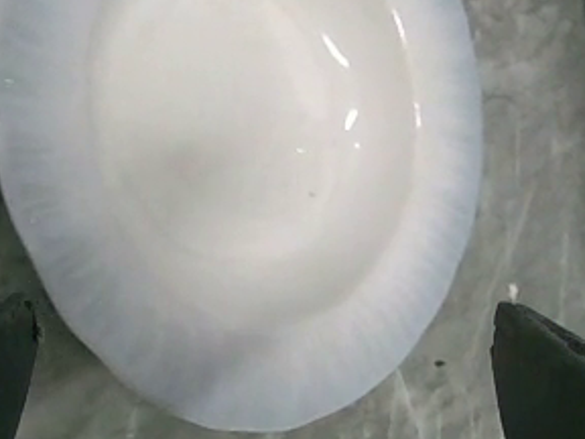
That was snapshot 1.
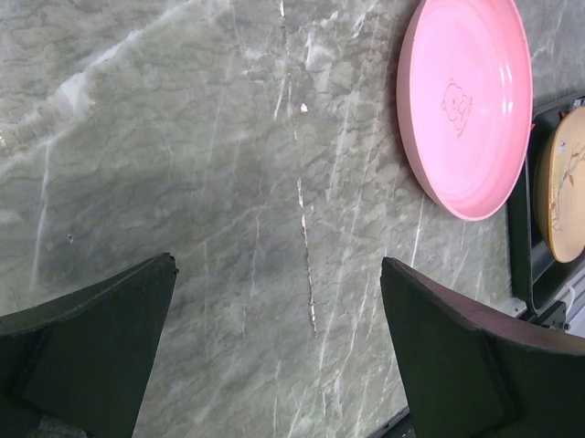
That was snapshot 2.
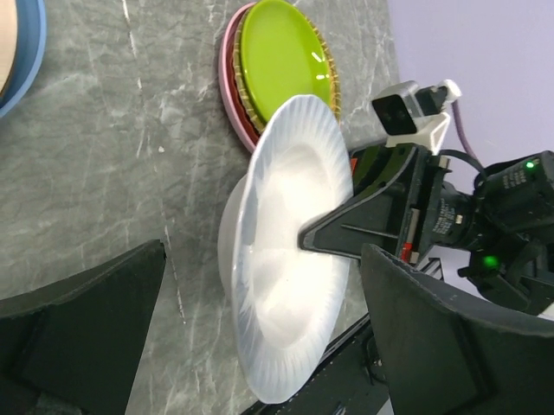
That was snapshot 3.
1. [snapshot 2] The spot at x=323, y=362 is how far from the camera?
Around 24.7 centimetres.
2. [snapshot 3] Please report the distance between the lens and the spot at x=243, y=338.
It's about 15.0 centimetres away.
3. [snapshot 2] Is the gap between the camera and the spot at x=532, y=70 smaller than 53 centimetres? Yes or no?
yes
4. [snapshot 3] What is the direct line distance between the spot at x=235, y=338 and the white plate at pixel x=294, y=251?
It comes to 12.2 centimetres.
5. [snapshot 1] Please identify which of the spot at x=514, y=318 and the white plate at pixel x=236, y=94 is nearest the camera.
It looks like the spot at x=514, y=318 is nearer.
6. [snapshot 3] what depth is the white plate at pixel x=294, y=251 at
25.7 centimetres from the camera.
